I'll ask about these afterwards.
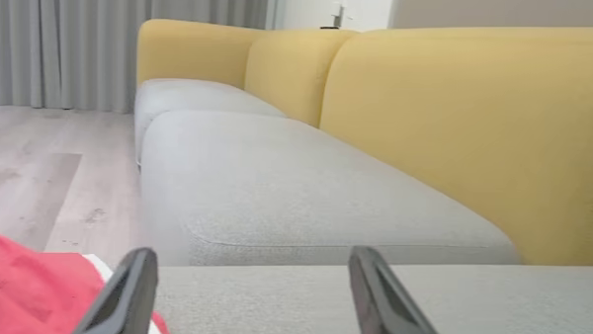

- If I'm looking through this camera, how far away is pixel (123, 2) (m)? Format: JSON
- {"estimate_m": 3.40}
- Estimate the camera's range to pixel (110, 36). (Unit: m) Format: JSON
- {"estimate_m": 3.42}
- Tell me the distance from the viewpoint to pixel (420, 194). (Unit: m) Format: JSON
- {"estimate_m": 0.91}
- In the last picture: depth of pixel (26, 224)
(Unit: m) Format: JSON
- {"estimate_m": 1.38}
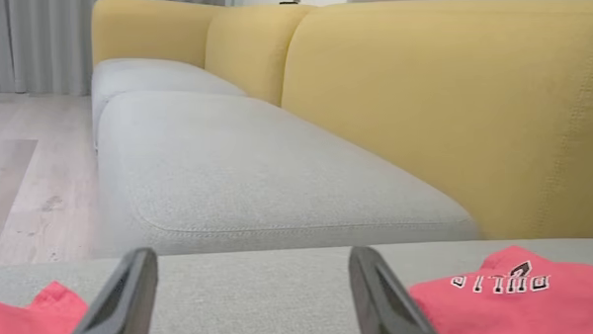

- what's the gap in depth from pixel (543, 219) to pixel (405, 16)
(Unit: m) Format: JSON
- {"estimate_m": 0.37}
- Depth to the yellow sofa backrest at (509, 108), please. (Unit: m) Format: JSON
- {"estimate_m": 0.82}
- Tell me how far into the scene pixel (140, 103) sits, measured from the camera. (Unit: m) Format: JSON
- {"estimate_m": 1.29}
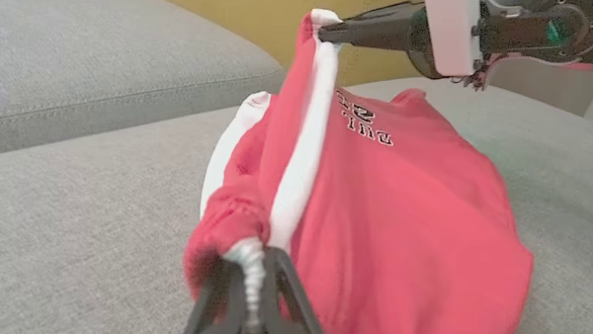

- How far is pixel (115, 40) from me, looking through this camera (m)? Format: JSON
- {"estimate_m": 0.54}
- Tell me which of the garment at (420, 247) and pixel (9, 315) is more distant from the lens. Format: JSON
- {"estimate": "garment at (420, 247)"}
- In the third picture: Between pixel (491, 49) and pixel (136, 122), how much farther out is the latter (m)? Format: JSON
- {"estimate_m": 0.22}
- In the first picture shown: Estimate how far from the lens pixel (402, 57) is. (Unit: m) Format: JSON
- {"estimate_m": 1.30}
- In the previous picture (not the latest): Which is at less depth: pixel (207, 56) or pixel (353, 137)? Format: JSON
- {"estimate": "pixel (353, 137)"}
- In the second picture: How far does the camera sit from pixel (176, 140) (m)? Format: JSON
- {"estimate_m": 0.91}
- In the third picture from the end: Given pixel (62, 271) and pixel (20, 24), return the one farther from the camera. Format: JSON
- {"estimate": "pixel (20, 24)"}
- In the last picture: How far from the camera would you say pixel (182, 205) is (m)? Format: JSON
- {"estimate_m": 0.25}
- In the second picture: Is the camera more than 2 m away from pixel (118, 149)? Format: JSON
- {"estimate": false}
